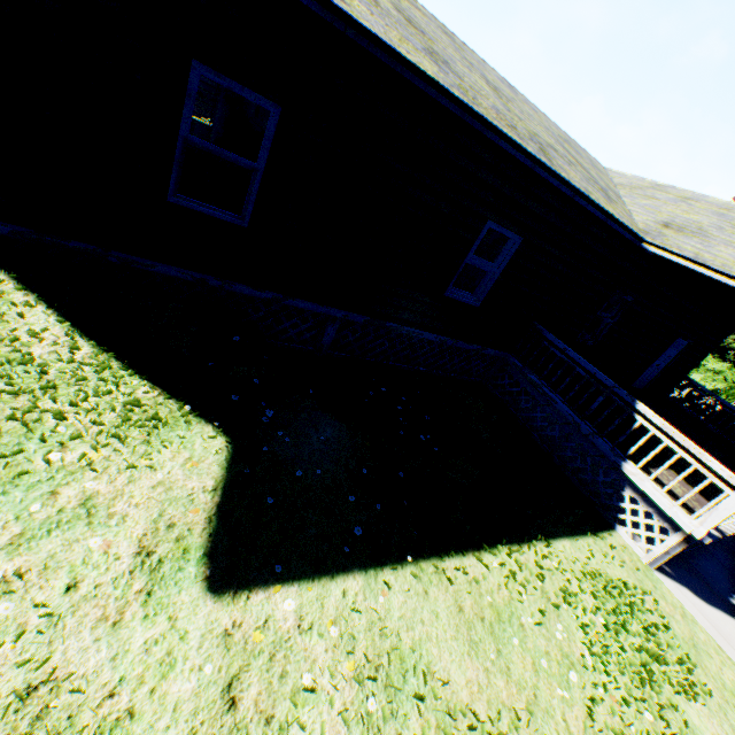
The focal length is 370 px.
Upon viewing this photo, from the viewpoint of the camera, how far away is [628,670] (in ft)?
14.6

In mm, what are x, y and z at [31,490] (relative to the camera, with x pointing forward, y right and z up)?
(3027, -2767, -1017)

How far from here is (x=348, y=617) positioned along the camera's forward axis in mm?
3486

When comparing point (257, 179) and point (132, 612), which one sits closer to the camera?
point (132, 612)

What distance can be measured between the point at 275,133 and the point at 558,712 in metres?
7.31

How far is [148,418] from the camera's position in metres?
3.94

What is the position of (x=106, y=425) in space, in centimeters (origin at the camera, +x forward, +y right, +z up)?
(370, -263, -58)

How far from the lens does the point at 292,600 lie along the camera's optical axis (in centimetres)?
337

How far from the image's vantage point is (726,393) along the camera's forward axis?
89.6 feet

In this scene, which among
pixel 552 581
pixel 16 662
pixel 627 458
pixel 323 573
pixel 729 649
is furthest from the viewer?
pixel 627 458

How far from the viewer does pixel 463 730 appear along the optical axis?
320cm

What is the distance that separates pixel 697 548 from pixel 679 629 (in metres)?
3.26

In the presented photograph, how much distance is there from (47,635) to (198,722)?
1.18 metres

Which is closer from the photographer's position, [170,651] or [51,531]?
[170,651]

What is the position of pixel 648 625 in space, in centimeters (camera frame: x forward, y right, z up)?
(523, 400, -367)

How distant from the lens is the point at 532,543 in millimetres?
5465

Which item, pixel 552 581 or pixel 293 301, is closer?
pixel 552 581

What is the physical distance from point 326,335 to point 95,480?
4428 mm

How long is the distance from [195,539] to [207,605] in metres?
0.57

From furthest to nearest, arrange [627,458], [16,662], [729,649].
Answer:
[627,458]
[729,649]
[16,662]

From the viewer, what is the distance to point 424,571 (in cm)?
426

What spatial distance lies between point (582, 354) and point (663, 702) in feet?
27.1

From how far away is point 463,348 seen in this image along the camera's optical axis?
8875mm
